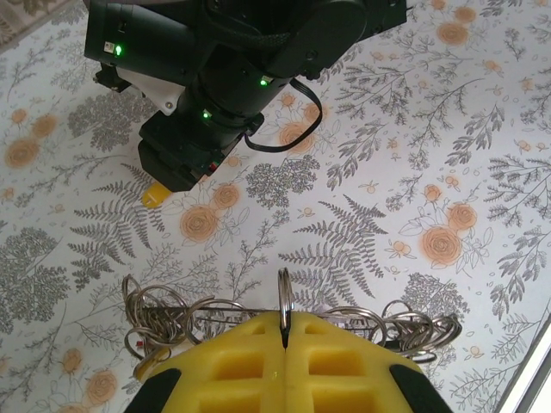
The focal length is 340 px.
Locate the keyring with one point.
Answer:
(284, 301)

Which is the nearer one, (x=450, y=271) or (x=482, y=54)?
(x=450, y=271)

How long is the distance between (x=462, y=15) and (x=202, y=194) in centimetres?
42.3

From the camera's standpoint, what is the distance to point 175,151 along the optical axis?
270 millimetres

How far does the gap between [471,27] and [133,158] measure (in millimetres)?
466

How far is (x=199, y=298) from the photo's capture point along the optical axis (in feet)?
1.084

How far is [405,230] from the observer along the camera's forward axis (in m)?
0.347

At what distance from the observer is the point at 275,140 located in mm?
390

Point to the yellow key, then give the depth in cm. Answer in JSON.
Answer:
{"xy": [156, 194], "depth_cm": 36.8}

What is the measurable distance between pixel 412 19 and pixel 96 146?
44.1 centimetres

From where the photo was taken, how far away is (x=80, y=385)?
0.306 metres

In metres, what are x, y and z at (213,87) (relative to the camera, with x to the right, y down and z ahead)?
(-0.044, -0.081, 0.225)

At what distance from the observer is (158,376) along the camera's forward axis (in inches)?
2.44

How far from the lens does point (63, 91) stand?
427 millimetres

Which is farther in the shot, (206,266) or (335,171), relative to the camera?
(335,171)

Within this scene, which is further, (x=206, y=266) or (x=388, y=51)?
(x=388, y=51)

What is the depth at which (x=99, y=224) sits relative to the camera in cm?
36.1

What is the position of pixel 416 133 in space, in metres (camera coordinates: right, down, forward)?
(0.160, -0.085, 0.387)

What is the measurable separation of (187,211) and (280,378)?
31.9 centimetres
